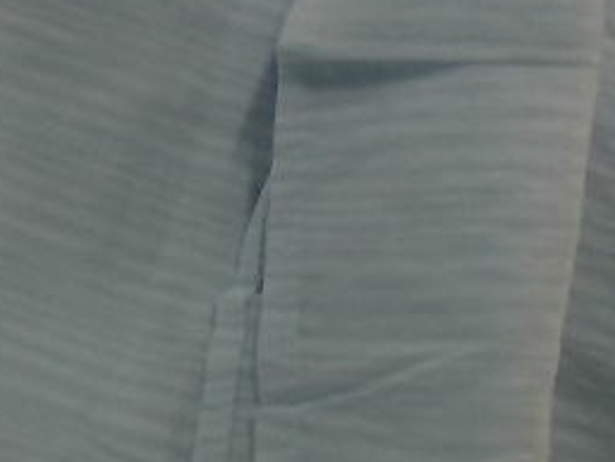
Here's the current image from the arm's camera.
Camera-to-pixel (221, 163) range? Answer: 10.1 in.
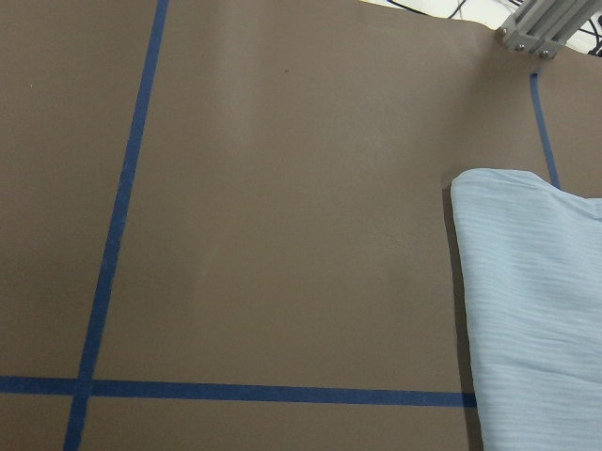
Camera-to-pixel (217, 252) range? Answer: 12.9 in.
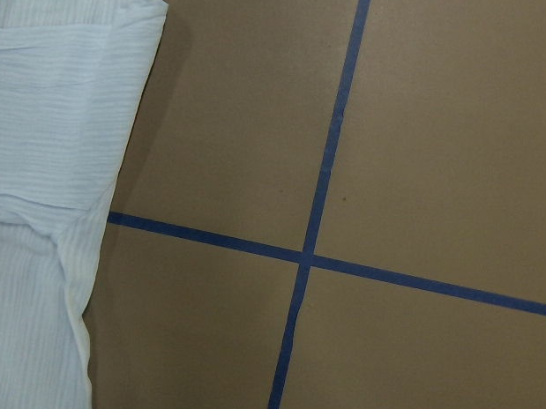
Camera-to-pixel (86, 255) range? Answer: 13.1 in.
